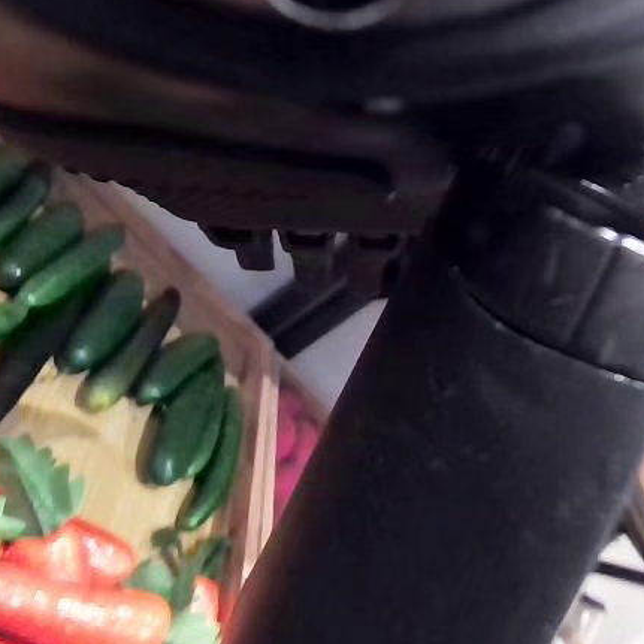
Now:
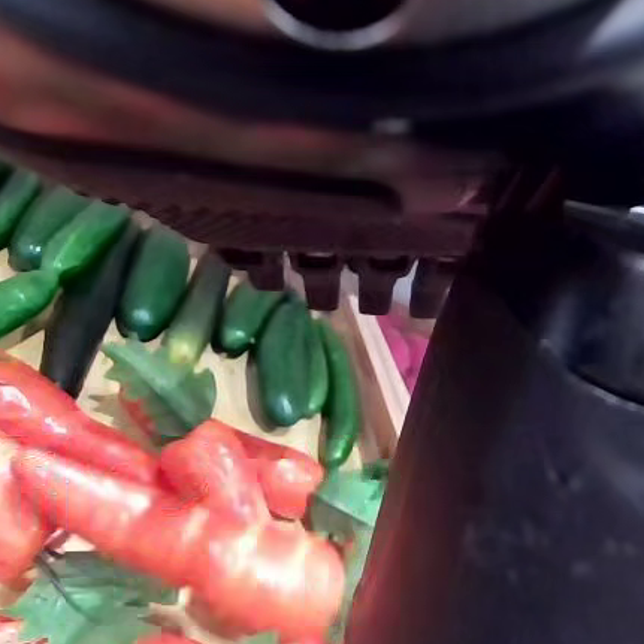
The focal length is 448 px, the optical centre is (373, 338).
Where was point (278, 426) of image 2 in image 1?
[153, 483]
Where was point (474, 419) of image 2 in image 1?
on the gripper
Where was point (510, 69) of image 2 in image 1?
on the gripper
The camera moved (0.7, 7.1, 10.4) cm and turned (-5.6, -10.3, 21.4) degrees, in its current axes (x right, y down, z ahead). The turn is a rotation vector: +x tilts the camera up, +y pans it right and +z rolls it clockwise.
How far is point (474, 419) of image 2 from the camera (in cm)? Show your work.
Same point in image 1: it moves with the camera, so can't triangulate
Estimated depth ≈ 5.2 cm
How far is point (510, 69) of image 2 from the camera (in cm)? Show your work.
Same point in image 1: it moves with the camera, so can't triangulate
Estimated depth ≈ 4.1 cm
